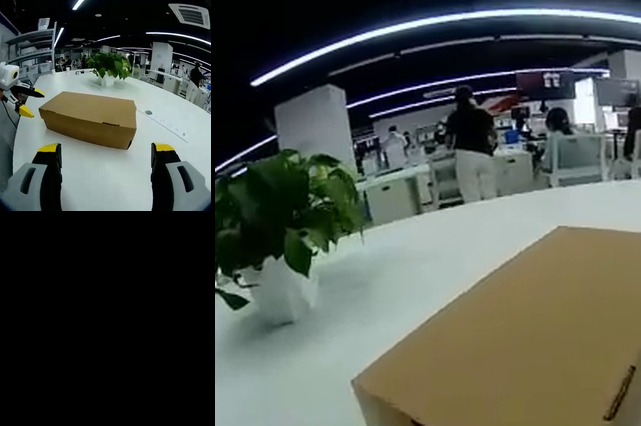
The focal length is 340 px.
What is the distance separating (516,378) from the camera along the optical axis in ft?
0.509

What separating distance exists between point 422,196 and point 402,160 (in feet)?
7.026

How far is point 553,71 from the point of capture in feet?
9.982

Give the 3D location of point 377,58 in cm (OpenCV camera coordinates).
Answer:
(-100.8, -248.2, 504.4)

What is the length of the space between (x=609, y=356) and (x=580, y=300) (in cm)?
6.6

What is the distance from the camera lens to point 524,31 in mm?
4575

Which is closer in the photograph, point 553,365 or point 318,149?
point 553,365

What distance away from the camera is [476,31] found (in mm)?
4552

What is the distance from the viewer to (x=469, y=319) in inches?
9.02

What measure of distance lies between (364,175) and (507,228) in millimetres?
5158

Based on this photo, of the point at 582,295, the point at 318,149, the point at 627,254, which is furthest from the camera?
the point at 318,149

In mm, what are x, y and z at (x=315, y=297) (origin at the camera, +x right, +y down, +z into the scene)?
(-225, 140, 617)

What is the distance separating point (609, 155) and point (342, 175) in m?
2.984

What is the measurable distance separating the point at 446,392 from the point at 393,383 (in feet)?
0.124

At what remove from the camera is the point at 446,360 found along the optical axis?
18.8 centimetres

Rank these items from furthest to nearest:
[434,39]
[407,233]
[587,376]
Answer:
1. [434,39]
2. [407,233]
3. [587,376]

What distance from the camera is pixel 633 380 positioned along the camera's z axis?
132 millimetres

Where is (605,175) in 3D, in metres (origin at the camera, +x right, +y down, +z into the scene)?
(1.421, -0.371, 2.541)

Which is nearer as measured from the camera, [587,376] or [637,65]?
[587,376]

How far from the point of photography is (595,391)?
127mm

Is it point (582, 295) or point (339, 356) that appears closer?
point (582, 295)

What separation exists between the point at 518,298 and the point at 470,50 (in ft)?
19.476

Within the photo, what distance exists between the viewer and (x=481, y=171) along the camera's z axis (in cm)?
284.1
